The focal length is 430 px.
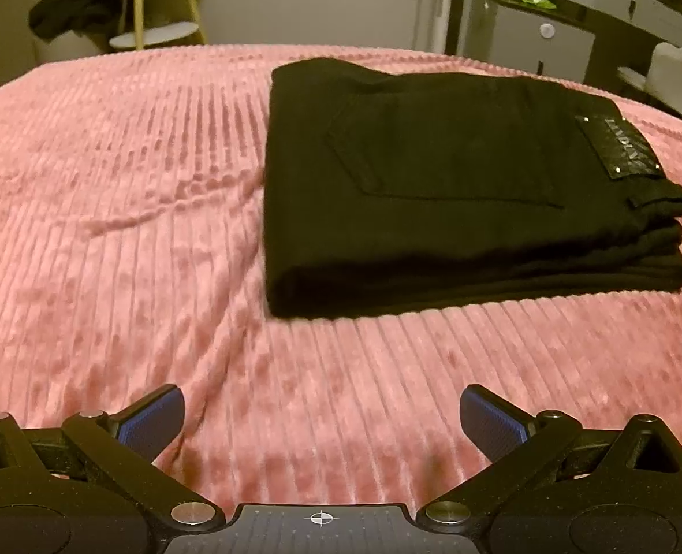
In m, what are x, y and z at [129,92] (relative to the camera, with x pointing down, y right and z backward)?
(-0.221, -0.247, -0.438)

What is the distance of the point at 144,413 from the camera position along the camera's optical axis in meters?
0.103

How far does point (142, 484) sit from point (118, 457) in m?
0.011

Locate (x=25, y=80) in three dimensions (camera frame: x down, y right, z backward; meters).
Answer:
(-0.316, -0.492, -0.497)

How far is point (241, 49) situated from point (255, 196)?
0.368 m

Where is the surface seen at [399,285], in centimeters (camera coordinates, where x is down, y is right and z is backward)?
(0.4, 3.3, -23.9)

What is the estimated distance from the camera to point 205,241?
26.9 cm

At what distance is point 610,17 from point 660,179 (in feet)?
4.736

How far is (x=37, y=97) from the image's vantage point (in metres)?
0.443

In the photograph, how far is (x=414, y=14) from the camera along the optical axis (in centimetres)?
160.0

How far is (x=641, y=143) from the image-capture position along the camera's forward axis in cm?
28.7

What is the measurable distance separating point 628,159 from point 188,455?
0.357m

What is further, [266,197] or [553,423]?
[266,197]

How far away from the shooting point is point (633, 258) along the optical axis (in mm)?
258

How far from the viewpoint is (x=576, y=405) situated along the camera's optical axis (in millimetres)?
201

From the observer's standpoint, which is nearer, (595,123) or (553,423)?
(553,423)

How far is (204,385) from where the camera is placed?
0.197m

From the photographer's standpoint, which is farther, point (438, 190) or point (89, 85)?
point (89, 85)

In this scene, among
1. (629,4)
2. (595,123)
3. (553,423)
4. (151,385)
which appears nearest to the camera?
(553,423)

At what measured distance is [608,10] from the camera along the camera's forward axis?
1107mm

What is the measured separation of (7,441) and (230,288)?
179mm

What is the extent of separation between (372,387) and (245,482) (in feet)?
0.250

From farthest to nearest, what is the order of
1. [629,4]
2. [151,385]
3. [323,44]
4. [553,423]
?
[323,44] > [629,4] > [151,385] > [553,423]
